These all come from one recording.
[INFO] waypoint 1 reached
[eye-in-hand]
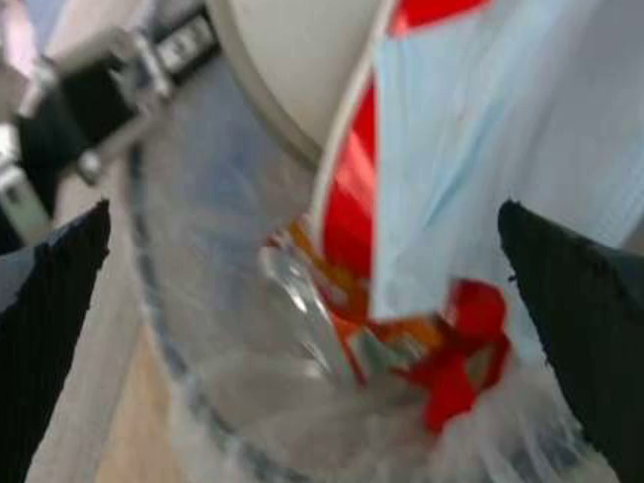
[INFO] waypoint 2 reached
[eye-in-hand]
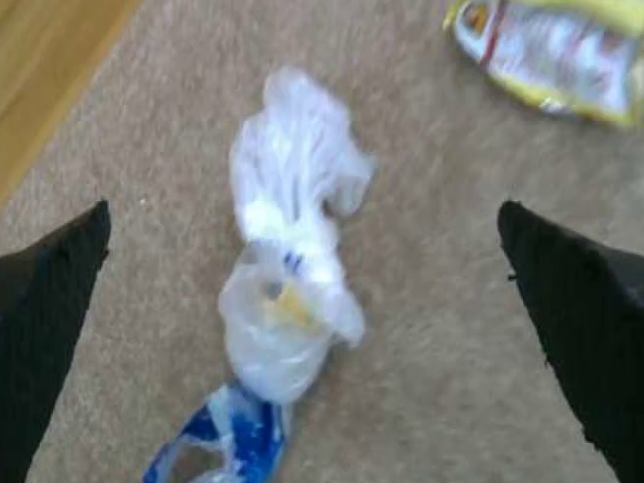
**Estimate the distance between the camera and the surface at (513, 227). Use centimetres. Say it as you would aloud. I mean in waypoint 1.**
twelve centimetres

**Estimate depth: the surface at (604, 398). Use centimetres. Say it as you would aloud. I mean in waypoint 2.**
nine centimetres

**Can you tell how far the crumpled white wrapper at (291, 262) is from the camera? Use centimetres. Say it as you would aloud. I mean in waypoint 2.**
twenty-three centimetres

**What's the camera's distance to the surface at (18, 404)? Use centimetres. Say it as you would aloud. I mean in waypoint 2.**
eight centimetres

